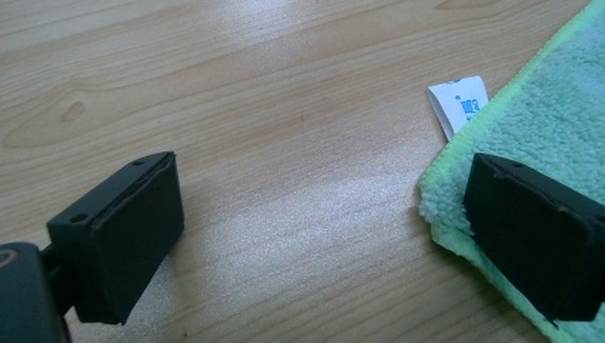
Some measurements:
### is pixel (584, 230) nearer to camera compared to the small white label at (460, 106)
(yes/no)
Yes

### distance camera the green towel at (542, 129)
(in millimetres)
101 millimetres

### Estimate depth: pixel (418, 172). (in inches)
4.1 inches

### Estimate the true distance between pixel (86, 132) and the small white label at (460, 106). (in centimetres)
13.7 centimetres

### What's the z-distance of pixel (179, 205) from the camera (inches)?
3.3 inches

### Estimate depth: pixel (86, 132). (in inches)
4.3 inches

